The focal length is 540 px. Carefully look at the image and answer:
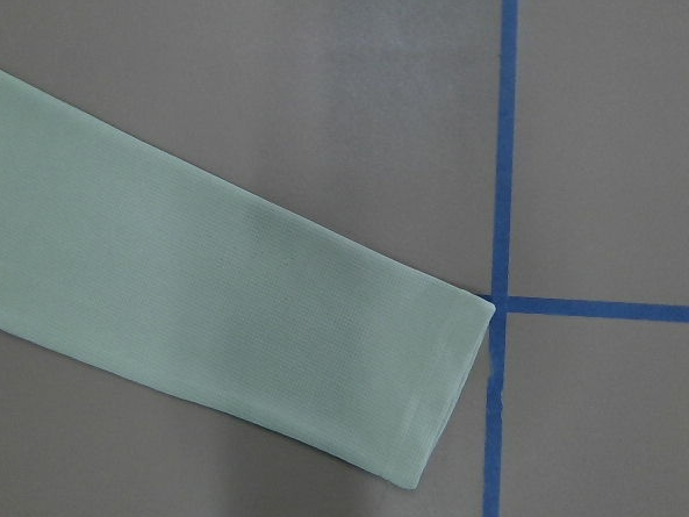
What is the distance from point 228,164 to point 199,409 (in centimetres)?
15.9

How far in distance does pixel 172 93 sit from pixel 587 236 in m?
0.28

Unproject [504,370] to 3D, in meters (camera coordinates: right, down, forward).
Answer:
(0.099, 0.069, 0.332)

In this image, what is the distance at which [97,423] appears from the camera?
34.5cm

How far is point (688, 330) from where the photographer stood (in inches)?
12.88

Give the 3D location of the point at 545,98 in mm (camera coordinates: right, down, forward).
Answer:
(127, -101, 341)

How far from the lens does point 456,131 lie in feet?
1.13

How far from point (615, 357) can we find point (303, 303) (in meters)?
0.19

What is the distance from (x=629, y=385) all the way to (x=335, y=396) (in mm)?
179

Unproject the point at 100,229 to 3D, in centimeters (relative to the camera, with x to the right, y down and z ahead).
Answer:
(-16.2, -1.9, 35.3)

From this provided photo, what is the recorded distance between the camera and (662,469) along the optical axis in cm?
32.3

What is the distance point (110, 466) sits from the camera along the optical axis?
13.50 inches

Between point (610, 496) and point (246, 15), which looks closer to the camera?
point (610, 496)

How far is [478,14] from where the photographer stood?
34.7 centimetres

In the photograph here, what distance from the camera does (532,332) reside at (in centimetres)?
33.3

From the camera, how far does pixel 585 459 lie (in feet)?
1.07

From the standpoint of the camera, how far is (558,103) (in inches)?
13.40

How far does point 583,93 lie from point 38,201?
36.2cm

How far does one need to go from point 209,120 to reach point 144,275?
0.11 m

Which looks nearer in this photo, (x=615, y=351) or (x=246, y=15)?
(x=615, y=351)

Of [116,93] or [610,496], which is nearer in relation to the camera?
[610,496]
